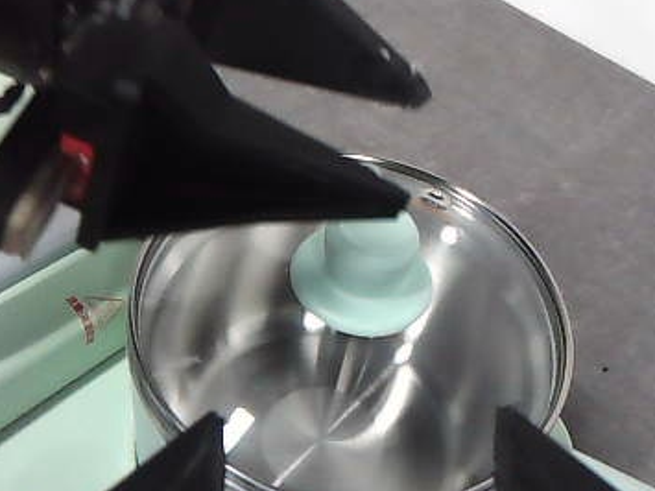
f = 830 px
Taking depth into account, what's the distance between pixel (59, 299) and pixel (37, 102), in cm? Number only. Answer: 16.4
Estimate depth: pixel (59, 299). Report lengths in cm. Number only. Answer: 34.6
Does pixel (21, 87) fall at a range of less than 20 centimeters from the camera? Answer: No.
pixel (37, 102) vs pixel (630, 183), which is further away Answer: pixel (630, 183)
